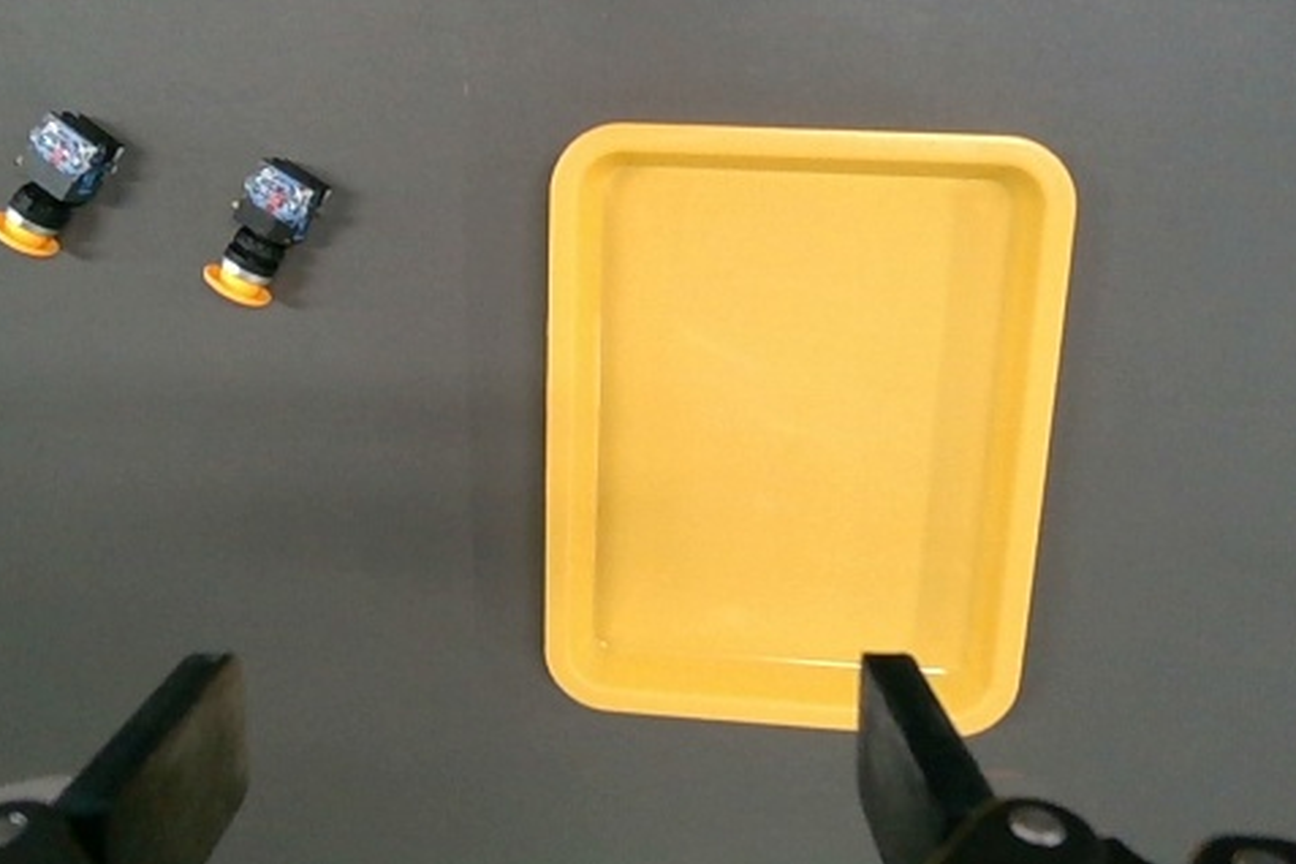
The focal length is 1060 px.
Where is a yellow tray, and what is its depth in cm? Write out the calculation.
Pixel: (811, 427)
Opposite edges: (794, 726), (815, 131)
Size in pixels = sqrt((815 - 794)^2 + (726 - 131)^2) = 595 px
Physical size: about 33.6 cm
Distance from the camera = focal length * physical size / size in pixels = 1060 * 33.6 / 595 = 59.9 cm
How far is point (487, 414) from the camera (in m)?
0.611
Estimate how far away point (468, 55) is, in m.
0.569
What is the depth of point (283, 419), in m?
0.628
